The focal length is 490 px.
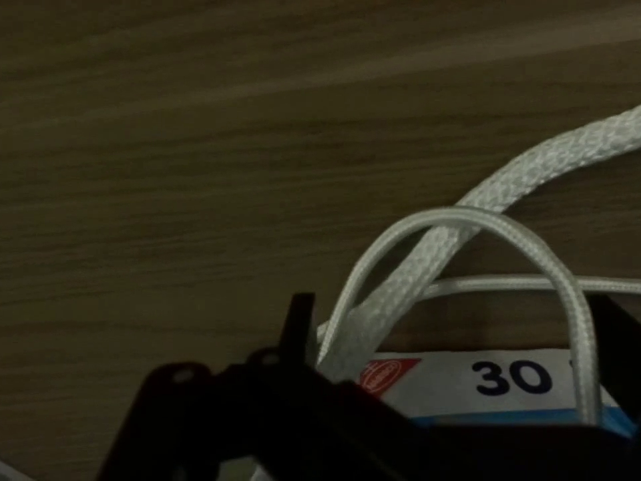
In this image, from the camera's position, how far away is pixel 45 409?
270 mm

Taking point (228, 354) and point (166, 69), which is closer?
point (166, 69)

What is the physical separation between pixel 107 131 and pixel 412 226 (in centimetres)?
11.8

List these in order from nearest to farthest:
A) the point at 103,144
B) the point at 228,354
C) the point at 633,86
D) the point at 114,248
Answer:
the point at 633,86, the point at 103,144, the point at 114,248, the point at 228,354

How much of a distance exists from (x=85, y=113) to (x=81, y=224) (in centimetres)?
4.8

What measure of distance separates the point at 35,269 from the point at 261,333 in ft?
0.331

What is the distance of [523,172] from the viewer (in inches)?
6.67

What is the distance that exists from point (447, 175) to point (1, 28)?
161 millimetres

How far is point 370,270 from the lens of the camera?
195 millimetres

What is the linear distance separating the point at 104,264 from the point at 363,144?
123 mm

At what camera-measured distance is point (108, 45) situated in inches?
6.75

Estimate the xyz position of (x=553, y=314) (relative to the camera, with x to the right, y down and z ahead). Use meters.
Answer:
(0.105, 0.033, 0.214)

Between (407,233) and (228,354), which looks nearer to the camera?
(407,233)

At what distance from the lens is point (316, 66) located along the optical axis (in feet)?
0.554

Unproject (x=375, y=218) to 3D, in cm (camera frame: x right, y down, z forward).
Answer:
(2.2, -0.9, 19.7)

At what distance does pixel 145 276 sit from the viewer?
0.723 feet

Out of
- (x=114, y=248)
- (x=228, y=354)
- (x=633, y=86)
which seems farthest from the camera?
(x=228, y=354)

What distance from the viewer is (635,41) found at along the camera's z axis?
0.156 meters

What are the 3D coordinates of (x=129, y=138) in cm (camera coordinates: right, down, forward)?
(-7.0, -3.8, 18.8)

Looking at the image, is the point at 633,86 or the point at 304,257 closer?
the point at 633,86

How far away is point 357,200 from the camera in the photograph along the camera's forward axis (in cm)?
19.3

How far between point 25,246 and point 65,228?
2.2 centimetres

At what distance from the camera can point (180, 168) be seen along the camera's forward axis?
0.192 meters
